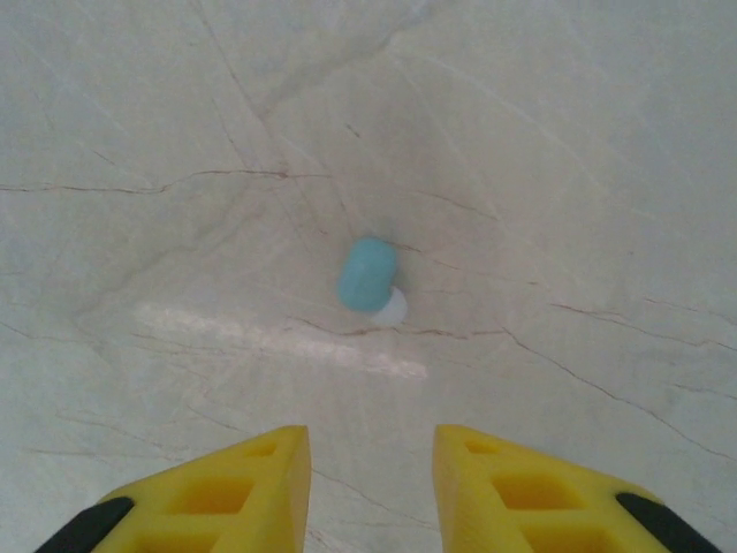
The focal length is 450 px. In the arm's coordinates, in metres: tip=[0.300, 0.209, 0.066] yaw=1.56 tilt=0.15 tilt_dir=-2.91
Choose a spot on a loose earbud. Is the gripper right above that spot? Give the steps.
Loose earbud: at (369, 275)
Spot straight below the gripper: (375, 335)
Gap right in the image ≈ -0.001 m
Gap up in the image ≈ 0.024 m
Image right, in the arm's axes = (cos(yaw), sin(yaw)) = (cos(1.56), sin(1.56)) = (0.011, 1.000)
Image up, in the arm's axes = (-sin(yaw), cos(yaw)) = (-1.000, 0.011)
Move = gap right × image right + gap up × image up = -0.001 × (0.011, 1.000) + 0.024 × (-1.000, 0.011) = (-0.024, -0.001) m
Goal = tip + move = (0.300, 0.209) + (-0.024, -0.001) = (0.276, 0.208) m
Distance to move = √((-0.024)² + (-0.001)²) = 0.024 m
Lined up (within 0.02 m)? 0.024 ≥ 0.02, so no
